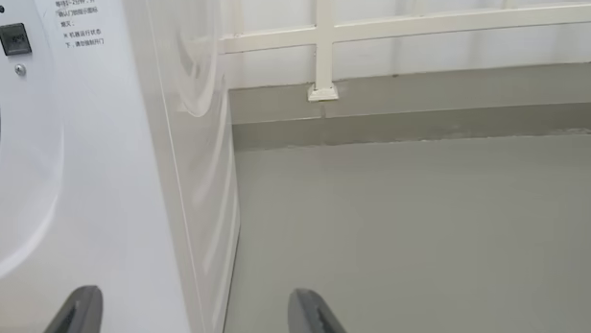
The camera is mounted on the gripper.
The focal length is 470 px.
Distance of the machine at pixel [105, 119] from the lens? Reply in plain English.
Approximately 33.3 cm.

Tell me: the spot at pixel [25, 62] or the railing at pixel [430, 23], which is nearer the camera? Reply in plain English.
The spot at pixel [25, 62] sits closer.

Estimate the distance from the camera to the spot at pixel [563, 136]. Reply in plain English.
That's 115.9 cm.

So how far away from us is the spot at pixel [269, 38] in this picture? Reply in plain English.
Somewhere near 111.2 cm.

